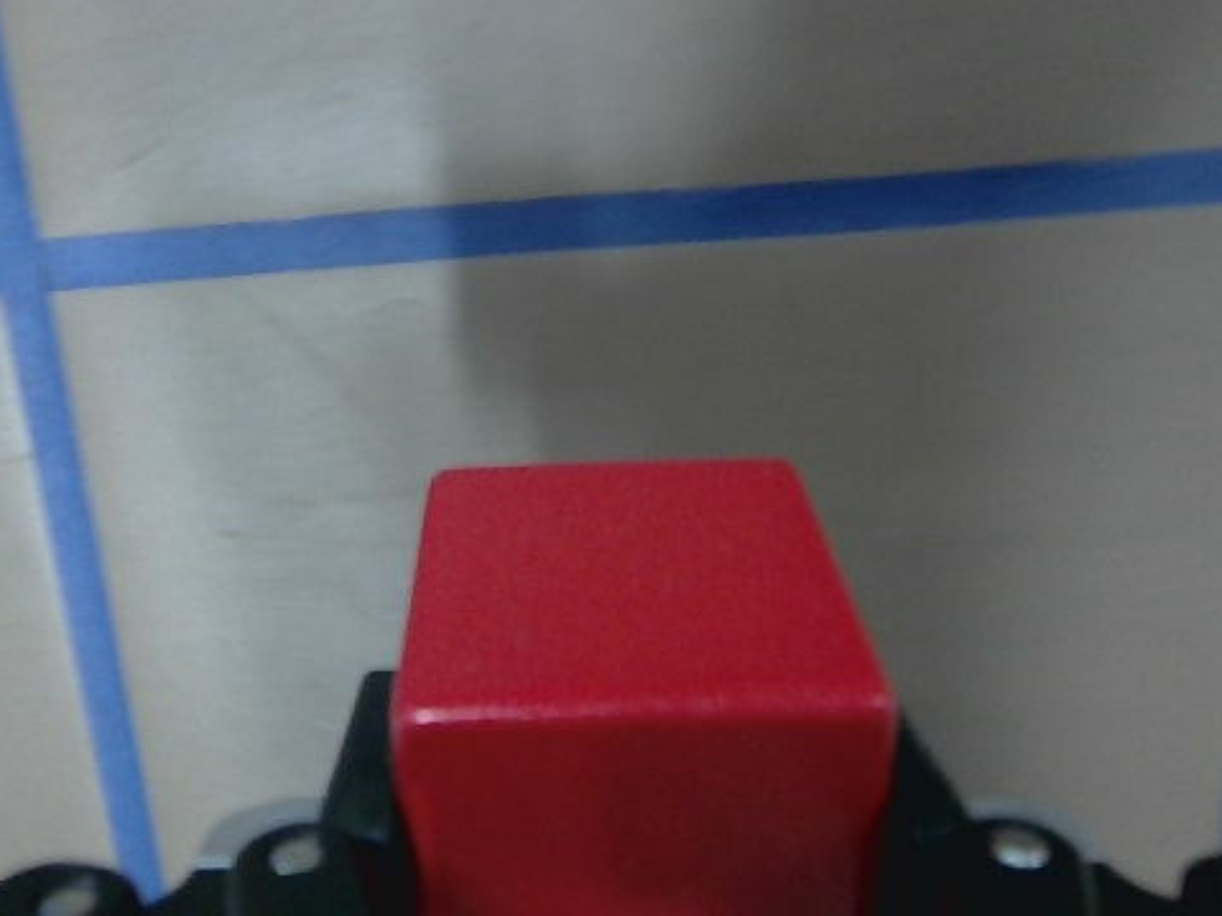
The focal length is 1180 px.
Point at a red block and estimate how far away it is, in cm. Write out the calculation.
Position in the image: (644, 705)
Edge pixels: (396, 688), (886, 688)
Size in pixels = 886 - 396 = 490 px
True size ≈ 4.8 cm
Distance from the camera = focal length * true size / size in pixels = 1180 * 4.8 / 490 = 11.6 cm
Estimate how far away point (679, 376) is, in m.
0.222
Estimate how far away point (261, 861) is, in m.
0.109
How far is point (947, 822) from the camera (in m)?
0.116
